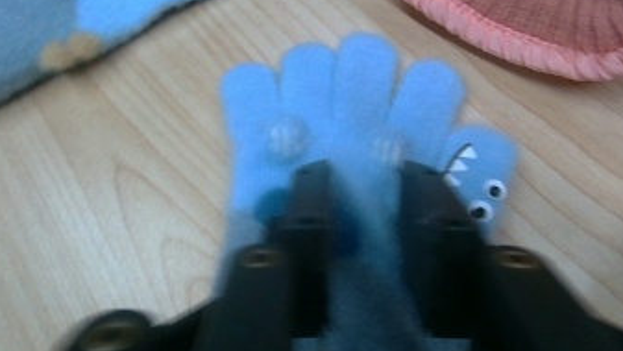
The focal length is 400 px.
- Is distance camera to the spot at (361, 215) smaller than 20 centimetres?
- yes
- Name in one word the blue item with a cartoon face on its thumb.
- Glove
- Estimate, in the real 3D scene, the distance from the spot at (470, 141) to the blue glove near (350, 104). Reply in plain English.
- Around 3.6 centimetres, point to point.
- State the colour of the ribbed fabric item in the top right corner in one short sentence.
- The ribbed fabric item is pink.
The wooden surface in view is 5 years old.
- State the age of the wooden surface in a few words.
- 5 years
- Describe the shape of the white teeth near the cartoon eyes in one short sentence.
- The teeth are triangular.
